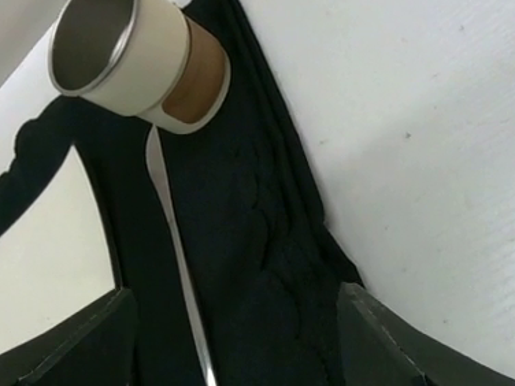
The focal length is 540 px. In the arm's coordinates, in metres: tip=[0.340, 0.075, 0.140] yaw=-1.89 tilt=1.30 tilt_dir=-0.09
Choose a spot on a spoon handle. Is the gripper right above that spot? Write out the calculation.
Spoon handle: pixel (186, 293)
Where the gripper would land: (407, 338)
Gap right in the image ≈ -0.124 m
Gap up in the image ≈ 0.037 m
Image right, in the arm's axes = (cos(yaw), sin(yaw)) = (cos(-1.89), sin(-1.89)) = (-0.314, -0.949)
Image up, in the arm's axes = (-sin(yaw), cos(yaw)) = (0.949, -0.314)
Move = gap right × image right + gap up × image up = -0.124 × (-0.314, -0.949) + 0.037 × (0.949, -0.314) = (0.074, 0.106) m
New position = tip + move = (0.340, 0.075) + (0.074, 0.106) = (0.414, 0.181) m
Distance to move = √(0.074² + 0.106²) = 0.129 m
Lined up (within 0.02 m)? 0.129 ≥ 0.02, so no
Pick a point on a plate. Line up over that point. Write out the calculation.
Plate: pixel (39, 253)
Where the gripper would land: (407, 338)
Gap right in the image ≈ -0.273 m
Gap up in the image ≈ 0.087 m
Image right, in the arm's axes = (cos(yaw), sin(yaw)) = (cos(-1.89), sin(-1.89)) = (-0.314, -0.949)
Image up, in the arm's axes = (-sin(yaw), cos(yaw)) = (0.949, -0.314)
Move = gap right × image right + gap up × image up = -0.273 × (-0.314, -0.949) + 0.087 × (0.949, -0.314) = (0.168, 0.232) m
New position = tip + move = (0.340, 0.075) + (0.168, 0.232) = (0.508, 0.307) m
Distance to move = √(0.168² + 0.232²) = 0.286 m
Lined up before the move (within 0.02 m)? 0.286 ≥ 0.02, so no
